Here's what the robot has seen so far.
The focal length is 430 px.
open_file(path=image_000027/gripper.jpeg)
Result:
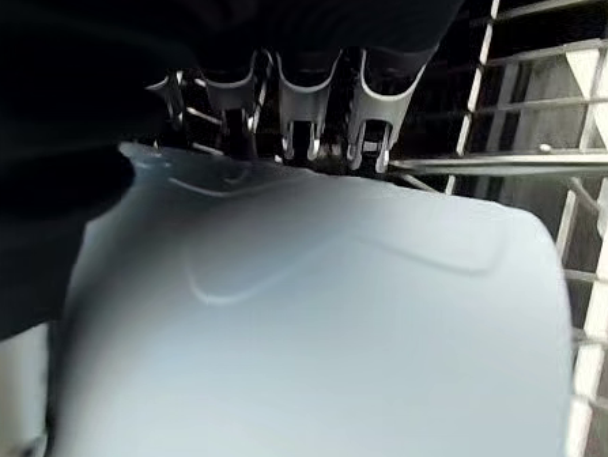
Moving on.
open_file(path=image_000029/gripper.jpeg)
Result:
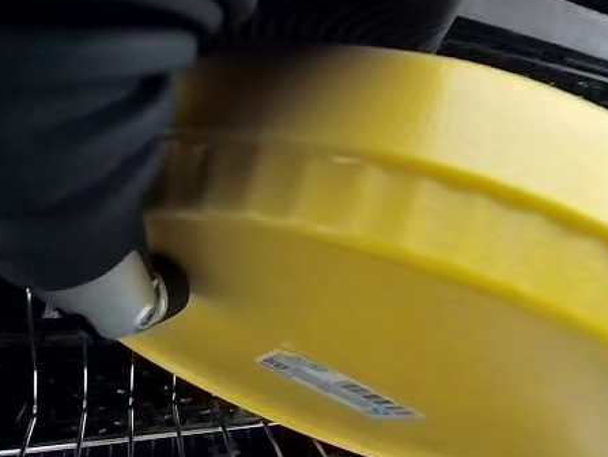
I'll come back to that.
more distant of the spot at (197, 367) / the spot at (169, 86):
the spot at (197, 367)
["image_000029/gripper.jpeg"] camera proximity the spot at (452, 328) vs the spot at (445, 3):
the spot at (445, 3)
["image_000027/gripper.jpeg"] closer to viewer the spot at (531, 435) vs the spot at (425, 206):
the spot at (531, 435)
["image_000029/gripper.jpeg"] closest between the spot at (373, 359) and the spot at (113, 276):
the spot at (113, 276)
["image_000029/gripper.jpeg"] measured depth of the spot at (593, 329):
0.069 metres
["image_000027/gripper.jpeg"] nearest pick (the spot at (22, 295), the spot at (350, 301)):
the spot at (22, 295)
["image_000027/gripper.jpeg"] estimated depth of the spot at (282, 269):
0.095 metres
